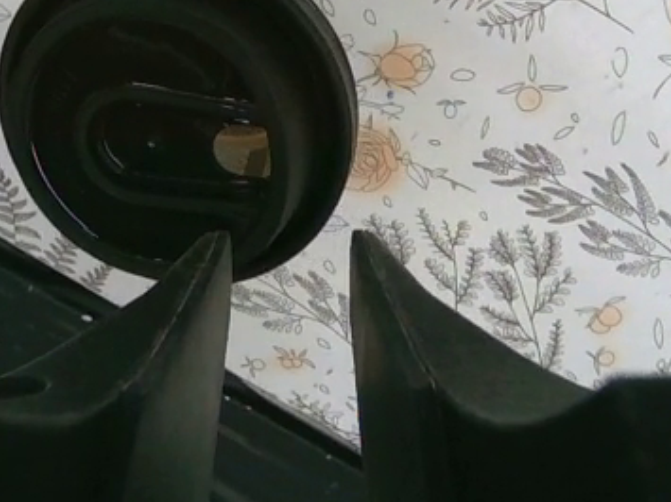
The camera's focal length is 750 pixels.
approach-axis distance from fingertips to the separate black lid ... 32 mm
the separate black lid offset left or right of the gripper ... left 25 mm
